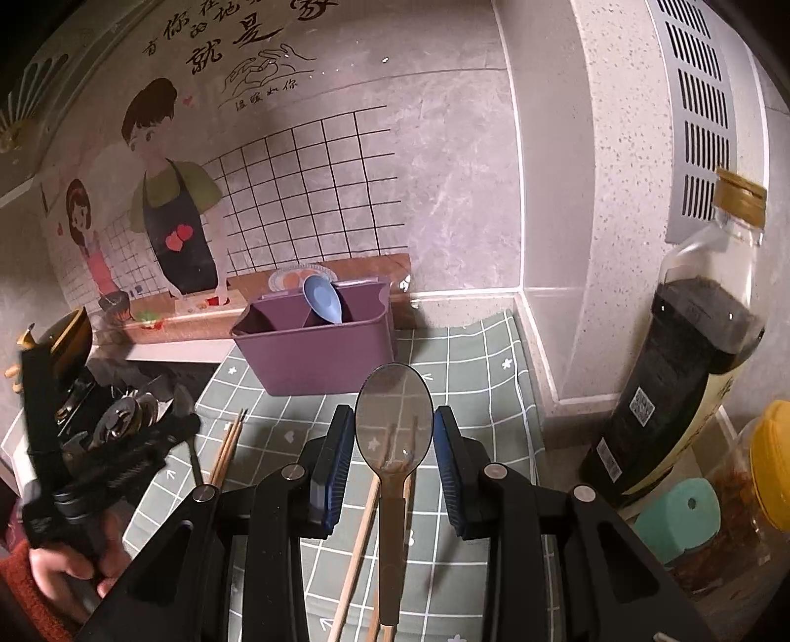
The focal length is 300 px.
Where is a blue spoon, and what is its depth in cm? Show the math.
Position in the image: (322, 297)
Endpoints: (310, 307), (336, 293)
Size in the image = sqrt((336 - 310)^2 + (307 - 293)^2) = 30 px
Physical size: about 3.6 cm
Depth = focal length * physical size / size in the image = 300 * 3.6 / 30 = 36.0 cm
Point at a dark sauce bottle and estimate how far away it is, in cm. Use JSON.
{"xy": [626, 456], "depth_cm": 15.5}
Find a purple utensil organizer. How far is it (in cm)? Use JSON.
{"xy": [295, 350], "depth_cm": 32.6}
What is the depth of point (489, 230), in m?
0.351
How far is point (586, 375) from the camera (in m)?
0.215
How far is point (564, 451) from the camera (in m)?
0.250
